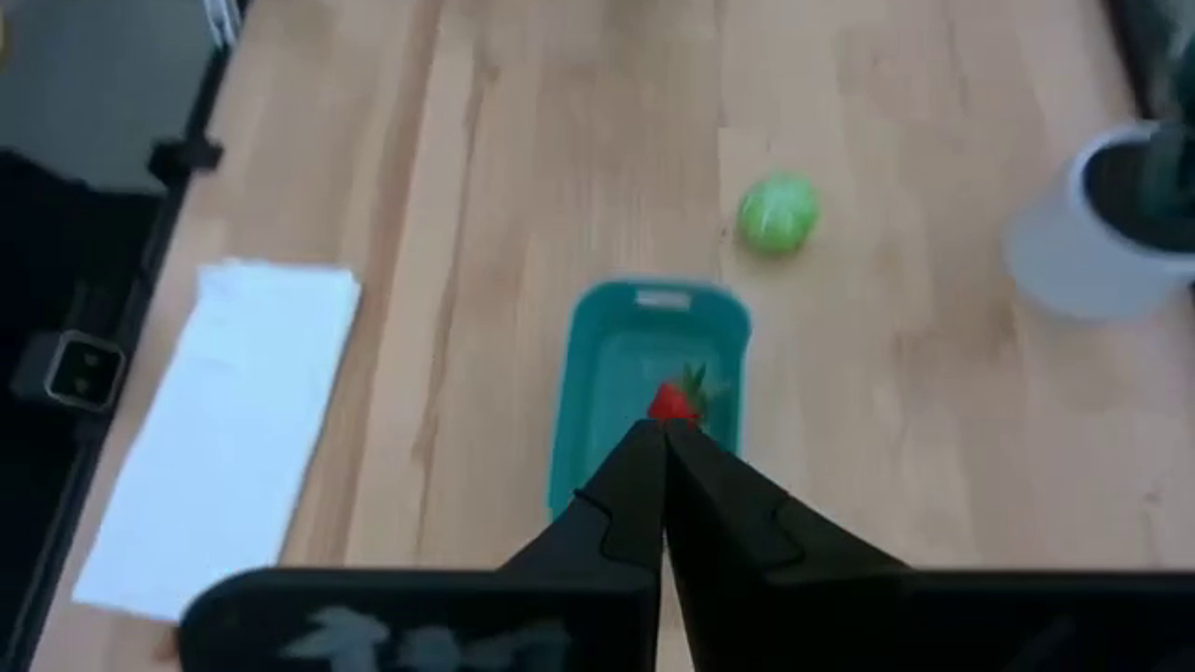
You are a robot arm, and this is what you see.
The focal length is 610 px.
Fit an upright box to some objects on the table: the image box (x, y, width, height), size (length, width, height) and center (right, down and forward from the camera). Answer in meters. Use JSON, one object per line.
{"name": "green ball", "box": [738, 174, 82, 80], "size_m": [0.048, 0.046, 0.040], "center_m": [0.119, -0.077, 0.405]}

